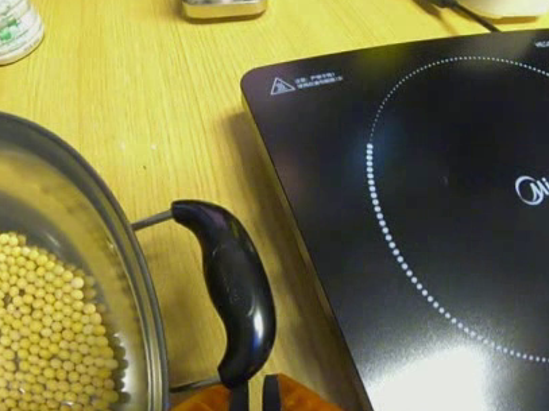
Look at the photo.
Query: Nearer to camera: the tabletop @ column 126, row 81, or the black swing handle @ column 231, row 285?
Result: The black swing handle, by the look of it.
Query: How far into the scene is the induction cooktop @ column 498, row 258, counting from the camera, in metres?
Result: That's 0.174 m.
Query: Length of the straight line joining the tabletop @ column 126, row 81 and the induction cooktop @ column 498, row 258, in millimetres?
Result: 280 mm or so.
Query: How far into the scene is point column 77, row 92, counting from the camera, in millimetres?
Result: It's about 294 mm away.
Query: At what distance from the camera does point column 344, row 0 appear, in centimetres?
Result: 35.7 cm, roughly.
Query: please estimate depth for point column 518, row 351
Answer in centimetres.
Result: Roughly 15.2 cm.
